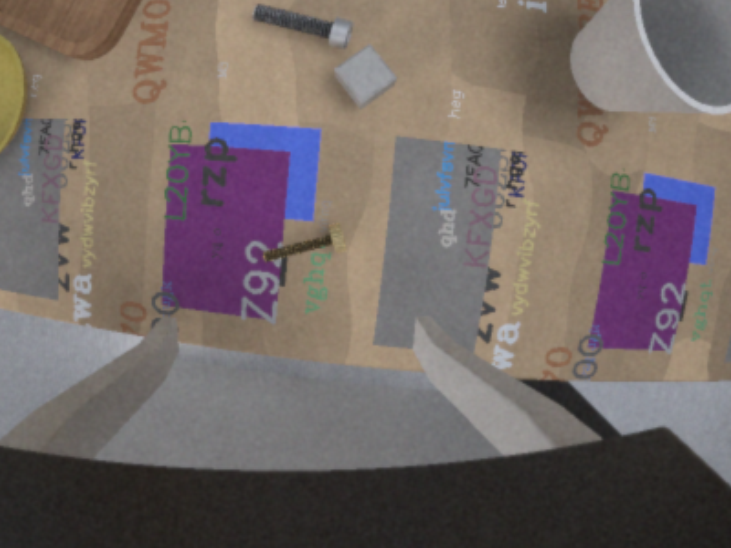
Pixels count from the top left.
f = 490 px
Of pixel (362, 437) and the bolt @ (309, 245), the more distant from the viewpoint is pixel (362, 437).
Of pixel (154, 39) and the cup @ (680, 33), the more distant from the viewpoint is pixel (154, 39).
The camera is separated from the cube @ (364, 75) by 21.8 centimetres.
Straight-line distance, the cup @ (680, 33) to the cube @ (364, 75): 16.9 centimetres.
Taking depth into account, pixel (540, 33) and the bolt @ (309, 245) are 17.0 centimetres apart.
Along the camera's viewing axis, pixel (540, 33) is 23.6 centimetres out.
The image puts pixel (253, 210) at a depth of 24.9 centimetres.
